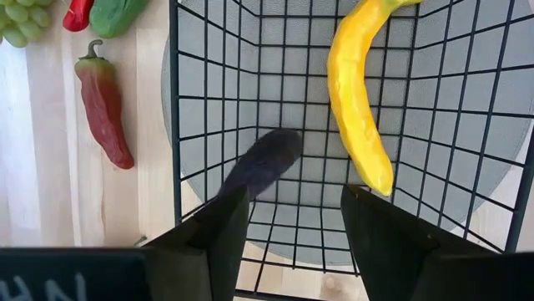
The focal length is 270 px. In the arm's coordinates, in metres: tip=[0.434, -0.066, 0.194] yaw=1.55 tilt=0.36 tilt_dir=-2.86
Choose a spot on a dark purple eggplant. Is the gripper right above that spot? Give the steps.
Dark purple eggplant: pixel (286, 145)
Spot straight below the gripper: (299, 168)
Error right in the picture ≈ -0.010 m
Error up in the picture ≈ 0.024 m
Picture right, in the arm's axes = (cos(yaw), sin(yaw)) = (cos(1.55), sin(1.55)) = (0.021, 1.000)
Picture up, in the arm's axes = (-sin(yaw), cos(yaw)) = (-1.000, 0.021)
Move = error right × picture right + error up × picture up = -0.010 × (0.021, 1.000) + 0.024 × (-1.000, 0.021) = (-0.024, -0.009) m
Goal = tip + move = (0.434, -0.066) + (-0.024, -0.009) = (0.410, -0.075) m
Length of the move = √((-0.024)² + (-0.009)²) = 0.026 m
Lined up (within 0.02 m)? 0.026 ≥ 0.02, so no
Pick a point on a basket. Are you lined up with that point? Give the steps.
Basket: pixel (449, 74)
Spot straight below the gripper: (299, 168)
Error right in the picture ≈ 0.141 m
Error up in the picture ≈ 0.090 m
Picture right, in the arm's axes = (cos(yaw), sin(yaw)) = (cos(1.55), sin(1.55)) = (0.021, 1.000)
Picture up, in the arm's axes = (-sin(yaw), cos(yaw)) = (-1.000, 0.021)
Move = error right × picture right + error up × picture up = 0.141 × (0.021, 1.000) + 0.090 × (-1.000, 0.021) = (-0.087, 0.143) m
Goal = tip + move = (0.434, -0.066) + (-0.087, 0.143) = (0.347, 0.077) m
Length of the move = √((-0.087)² + 0.143²) = 0.167 m
Lined up (within 0.02 m)? 0.167 ≥ 0.02, so no
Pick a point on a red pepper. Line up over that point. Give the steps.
Red pepper: pixel (93, 68)
Spot straight below the gripper: (299, 168)
Error right in the picture ≈ -0.207 m
Error up in the picture ≈ 0.104 m
Picture right, in the arm's axes = (cos(yaw), sin(yaw)) = (cos(1.55), sin(1.55)) = (0.021, 1.000)
Picture up, in the arm's axes = (-sin(yaw), cos(yaw)) = (-1.000, 0.021)
Move = error right × picture right + error up × picture up = -0.207 × (0.021, 1.000) + 0.104 × (-1.000, 0.021) = (-0.108, -0.205) m
Goal = tip + move = (0.434, -0.066) + (-0.108, -0.205) = (0.326, -0.271) m
Length of the move = √((-0.108)² + (-0.205)²) = 0.232 m
Lined up before the move (within 0.02 m)? 0.232 ≥ 0.02, so no
